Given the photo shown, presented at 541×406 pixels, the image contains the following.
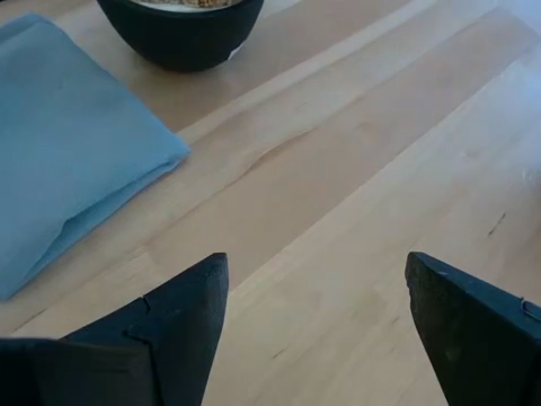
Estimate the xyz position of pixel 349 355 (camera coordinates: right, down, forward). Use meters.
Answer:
(0.042, 0.080, 0.189)

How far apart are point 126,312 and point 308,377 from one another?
0.448 ft

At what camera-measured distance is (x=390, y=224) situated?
0.23 m

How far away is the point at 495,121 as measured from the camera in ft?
0.92

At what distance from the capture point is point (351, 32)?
0.966 ft

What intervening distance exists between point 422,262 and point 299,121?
6.71 inches

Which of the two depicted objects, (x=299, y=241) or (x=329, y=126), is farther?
(x=329, y=126)

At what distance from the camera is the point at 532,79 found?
1.011ft

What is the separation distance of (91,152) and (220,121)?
8.0 cm

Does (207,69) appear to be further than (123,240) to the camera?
Yes

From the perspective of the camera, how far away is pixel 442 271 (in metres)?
0.09

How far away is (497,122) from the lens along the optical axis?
28.0cm

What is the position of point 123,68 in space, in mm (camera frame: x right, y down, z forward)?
(-97, -89, 241)

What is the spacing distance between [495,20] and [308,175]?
261mm

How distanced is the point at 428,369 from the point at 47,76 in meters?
0.27

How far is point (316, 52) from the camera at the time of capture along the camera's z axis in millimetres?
278

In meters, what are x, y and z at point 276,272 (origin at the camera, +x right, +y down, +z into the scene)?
(0.004, 0.038, 0.201)

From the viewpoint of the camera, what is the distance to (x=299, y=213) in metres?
0.22

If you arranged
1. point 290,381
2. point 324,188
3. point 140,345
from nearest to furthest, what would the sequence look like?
point 140,345 < point 290,381 < point 324,188

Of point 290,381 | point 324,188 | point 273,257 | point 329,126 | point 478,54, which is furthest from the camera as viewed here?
point 478,54

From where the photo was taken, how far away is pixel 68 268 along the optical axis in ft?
0.60

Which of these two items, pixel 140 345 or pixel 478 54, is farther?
pixel 478 54
